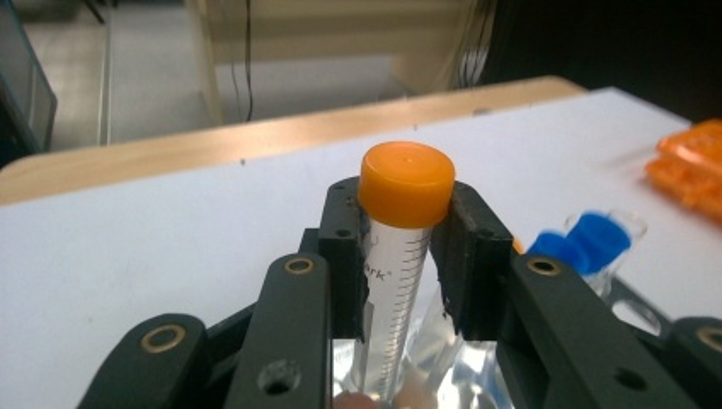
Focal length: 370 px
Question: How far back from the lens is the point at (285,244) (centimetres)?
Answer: 27.2

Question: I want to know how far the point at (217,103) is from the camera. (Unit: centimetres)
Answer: 152.1

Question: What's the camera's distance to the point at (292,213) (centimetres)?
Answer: 29.8

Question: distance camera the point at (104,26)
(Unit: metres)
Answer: 2.615

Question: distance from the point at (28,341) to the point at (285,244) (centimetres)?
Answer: 15.1

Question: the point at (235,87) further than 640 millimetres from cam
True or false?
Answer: true

